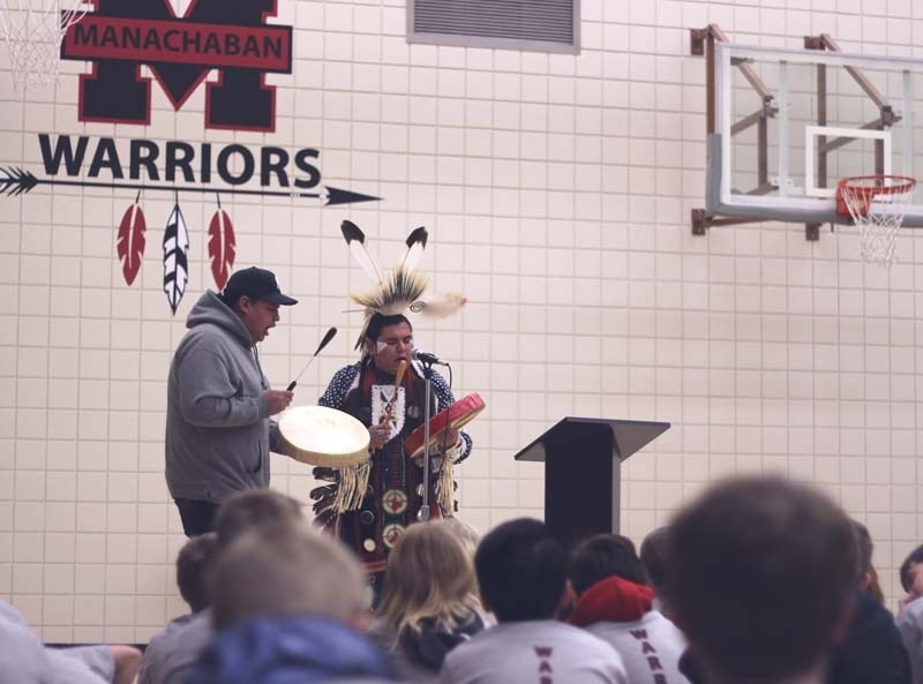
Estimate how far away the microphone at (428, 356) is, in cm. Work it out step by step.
Edges: (412, 354), (448, 363)
Actual size across the line of sight ≈ 14.4 cm
Size in pixels = sqrt((448 - 412)^2 + (363 - 354)^2) = 37 px
Focal length ≈ 2880 px
Depth = focal length * actual size / size in pixels = 2880 * 14.4 / 37 = 1120.9 cm
